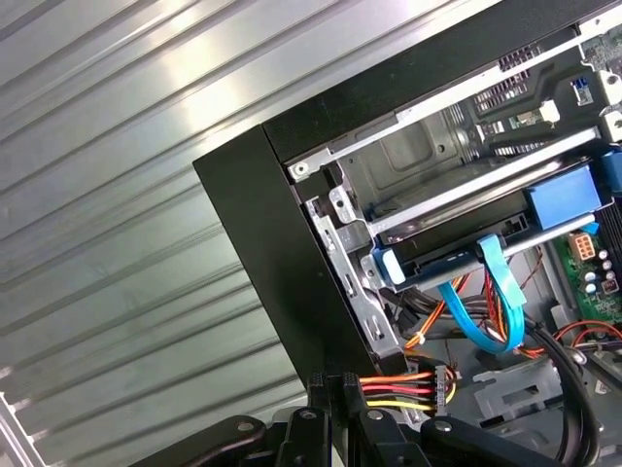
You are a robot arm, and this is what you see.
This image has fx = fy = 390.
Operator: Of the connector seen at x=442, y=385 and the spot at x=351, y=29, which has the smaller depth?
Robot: connector seen at x=442, y=385
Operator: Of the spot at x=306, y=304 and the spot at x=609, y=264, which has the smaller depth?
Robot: spot at x=306, y=304
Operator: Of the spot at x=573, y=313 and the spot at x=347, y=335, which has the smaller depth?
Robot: spot at x=347, y=335
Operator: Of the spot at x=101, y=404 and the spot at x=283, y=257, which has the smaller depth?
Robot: spot at x=283, y=257
